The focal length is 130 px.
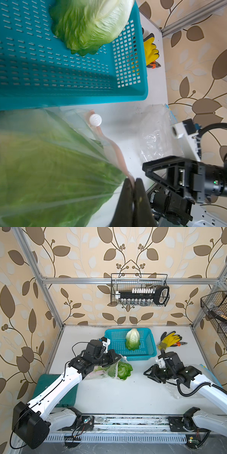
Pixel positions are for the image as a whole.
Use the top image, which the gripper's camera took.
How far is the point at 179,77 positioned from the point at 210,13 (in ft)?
1.012

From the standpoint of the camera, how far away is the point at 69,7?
9.84 inches

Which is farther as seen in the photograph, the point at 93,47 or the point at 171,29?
the point at 171,29

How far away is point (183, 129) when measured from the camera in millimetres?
238

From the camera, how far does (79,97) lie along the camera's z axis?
21.4 centimetres

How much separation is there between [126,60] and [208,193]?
0.353m

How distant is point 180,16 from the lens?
1.987 ft

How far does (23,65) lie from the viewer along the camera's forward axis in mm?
258

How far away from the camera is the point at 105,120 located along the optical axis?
1.224 feet

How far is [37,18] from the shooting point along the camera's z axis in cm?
27.6

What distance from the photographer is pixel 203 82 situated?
59.4cm

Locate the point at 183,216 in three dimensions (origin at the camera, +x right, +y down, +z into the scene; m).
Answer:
(0.221, 0.307, 0.370)

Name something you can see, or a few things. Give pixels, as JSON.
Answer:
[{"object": "clear zipper bag", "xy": [62, 137]}]

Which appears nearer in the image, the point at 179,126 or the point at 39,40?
the point at 179,126

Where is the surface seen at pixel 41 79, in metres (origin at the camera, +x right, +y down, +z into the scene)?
(-0.138, -0.063, 0.275)

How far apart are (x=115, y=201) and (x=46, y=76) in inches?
14.06

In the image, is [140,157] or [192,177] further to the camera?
[140,157]

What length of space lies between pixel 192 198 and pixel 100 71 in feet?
1.152
